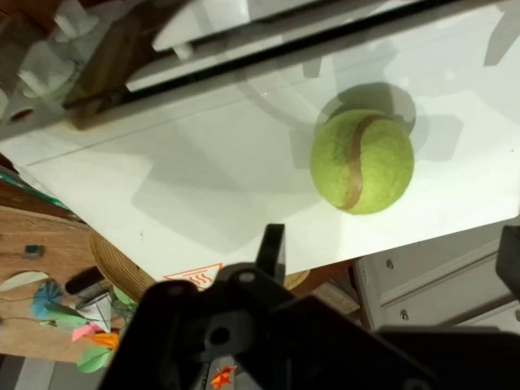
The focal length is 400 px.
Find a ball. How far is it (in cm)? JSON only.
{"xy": [362, 152], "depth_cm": 22.1}
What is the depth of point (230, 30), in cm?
21.8
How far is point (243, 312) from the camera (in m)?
0.109
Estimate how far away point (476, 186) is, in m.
0.327
